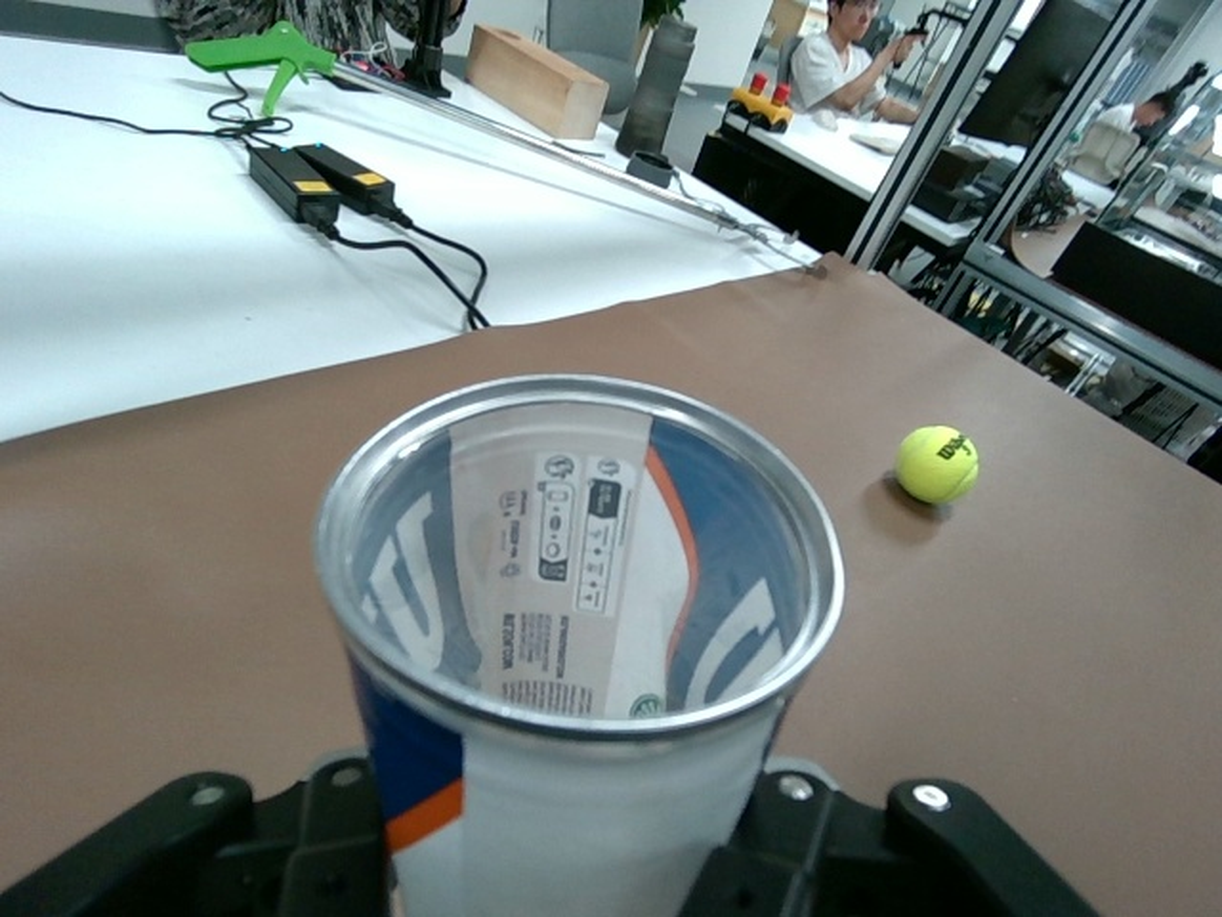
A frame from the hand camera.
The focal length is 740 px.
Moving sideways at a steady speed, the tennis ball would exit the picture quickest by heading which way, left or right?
Right
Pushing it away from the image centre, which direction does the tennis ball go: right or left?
Right
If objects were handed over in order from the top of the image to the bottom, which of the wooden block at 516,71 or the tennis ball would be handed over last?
The tennis ball
